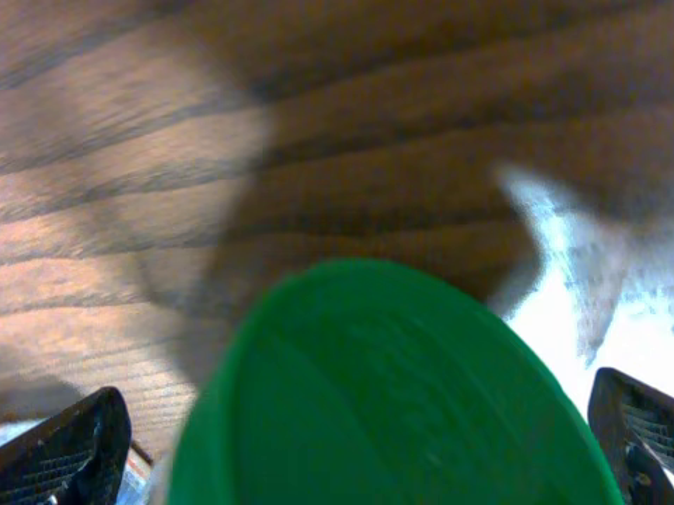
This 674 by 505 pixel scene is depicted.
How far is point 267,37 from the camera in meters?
0.069

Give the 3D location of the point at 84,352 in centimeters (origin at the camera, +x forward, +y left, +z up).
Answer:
(13.0, 7.1, -2.8)

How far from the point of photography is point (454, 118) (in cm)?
7.2

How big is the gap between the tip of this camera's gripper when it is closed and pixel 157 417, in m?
0.079

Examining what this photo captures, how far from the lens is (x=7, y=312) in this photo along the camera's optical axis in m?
0.124

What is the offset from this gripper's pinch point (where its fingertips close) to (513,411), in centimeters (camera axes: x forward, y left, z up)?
(-1.6, -2.9, 0.6)

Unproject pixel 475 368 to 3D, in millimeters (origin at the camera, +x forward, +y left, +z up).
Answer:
(82, -25, -21)

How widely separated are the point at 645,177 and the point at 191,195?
81 millimetres

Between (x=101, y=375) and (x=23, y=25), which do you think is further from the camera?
(x=101, y=375)

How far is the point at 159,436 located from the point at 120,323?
2.16 inches

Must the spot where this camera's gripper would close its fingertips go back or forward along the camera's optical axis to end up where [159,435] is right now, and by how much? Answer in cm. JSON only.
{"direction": "forward", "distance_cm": 5.7}

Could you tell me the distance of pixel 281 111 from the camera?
0.076m

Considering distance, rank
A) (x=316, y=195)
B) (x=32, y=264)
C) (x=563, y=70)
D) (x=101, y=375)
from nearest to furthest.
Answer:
1. (x=563, y=70)
2. (x=316, y=195)
3. (x=32, y=264)
4. (x=101, y=375)

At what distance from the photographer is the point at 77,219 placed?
0.324 feet

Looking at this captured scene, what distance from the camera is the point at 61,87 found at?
3.17 inches

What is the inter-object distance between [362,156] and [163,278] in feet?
0.186

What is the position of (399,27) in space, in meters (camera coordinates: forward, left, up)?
(0.065, -0.009, 0.033)

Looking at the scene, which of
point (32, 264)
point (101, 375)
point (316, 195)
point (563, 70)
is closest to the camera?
point (563, 70)

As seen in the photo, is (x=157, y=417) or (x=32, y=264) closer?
(x=32, y=264)

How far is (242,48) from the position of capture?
0.071 m

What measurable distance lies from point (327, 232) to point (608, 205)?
5.0cm

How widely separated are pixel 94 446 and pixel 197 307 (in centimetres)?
3.6

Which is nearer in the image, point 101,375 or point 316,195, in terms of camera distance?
point 316,195

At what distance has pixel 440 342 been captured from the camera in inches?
3.28

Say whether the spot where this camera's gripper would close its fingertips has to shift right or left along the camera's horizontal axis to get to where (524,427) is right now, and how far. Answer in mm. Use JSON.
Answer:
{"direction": "right", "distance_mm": 30}

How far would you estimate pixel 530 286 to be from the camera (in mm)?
89

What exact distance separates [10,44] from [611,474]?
0.128 m
